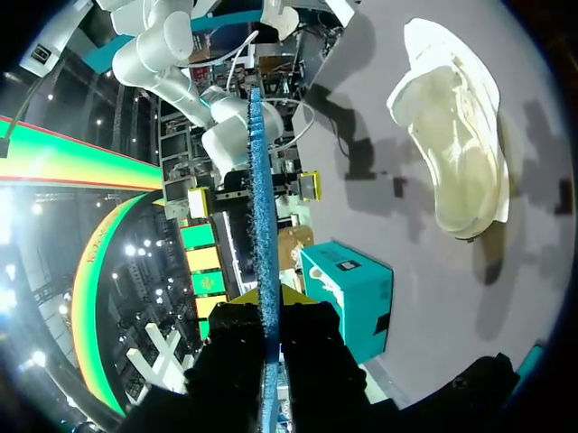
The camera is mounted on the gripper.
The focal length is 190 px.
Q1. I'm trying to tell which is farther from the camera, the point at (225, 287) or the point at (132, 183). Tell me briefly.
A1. The point at (225, 287) is farther.

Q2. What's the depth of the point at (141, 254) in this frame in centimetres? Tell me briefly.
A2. Estimated at 485 cm.

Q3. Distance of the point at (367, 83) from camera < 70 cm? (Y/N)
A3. Y

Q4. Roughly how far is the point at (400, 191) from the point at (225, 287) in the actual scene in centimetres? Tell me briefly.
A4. Just about 794 cm.

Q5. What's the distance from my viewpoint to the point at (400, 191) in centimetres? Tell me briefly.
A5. About 33 cm.

